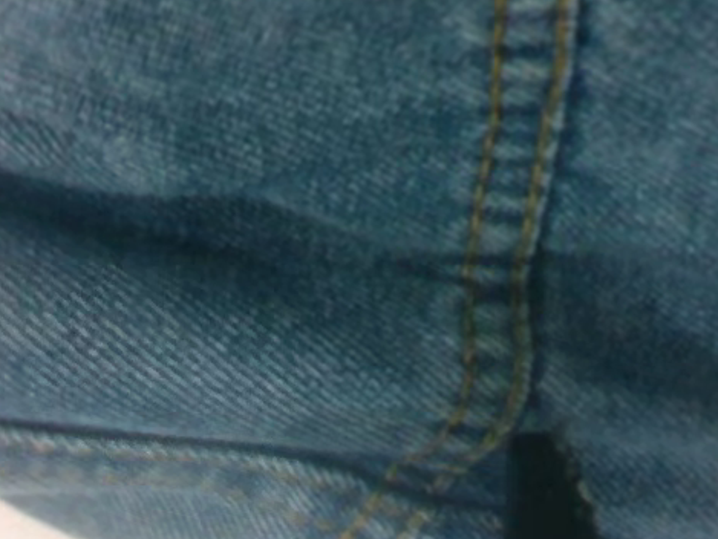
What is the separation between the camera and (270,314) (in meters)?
0.120

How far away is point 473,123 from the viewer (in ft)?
0.365

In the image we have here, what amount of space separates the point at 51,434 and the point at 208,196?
0.136 ft

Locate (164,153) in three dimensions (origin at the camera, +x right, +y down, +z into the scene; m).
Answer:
(-0.025, -0.015, 0.119)

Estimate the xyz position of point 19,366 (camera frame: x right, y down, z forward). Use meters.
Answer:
(-0.044, 0.013, 0.124)

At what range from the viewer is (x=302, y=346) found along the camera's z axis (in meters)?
0.119

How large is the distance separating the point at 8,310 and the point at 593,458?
77 millimetres

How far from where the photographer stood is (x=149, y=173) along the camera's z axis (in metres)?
0.121

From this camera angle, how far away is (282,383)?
12.1 cm

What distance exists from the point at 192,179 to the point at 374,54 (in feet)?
0.094

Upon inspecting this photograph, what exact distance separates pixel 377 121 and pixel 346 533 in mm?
58

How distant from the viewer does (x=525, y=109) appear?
0.109 metres

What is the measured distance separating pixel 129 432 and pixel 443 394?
0.044 meters

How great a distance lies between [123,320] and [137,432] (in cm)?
1.9

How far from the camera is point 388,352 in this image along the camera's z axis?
0.391ft

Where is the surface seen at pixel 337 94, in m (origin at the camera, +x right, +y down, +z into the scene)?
(-0.003, -0.021, 0.113)

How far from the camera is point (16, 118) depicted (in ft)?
0.398

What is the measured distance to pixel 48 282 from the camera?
0.123 m
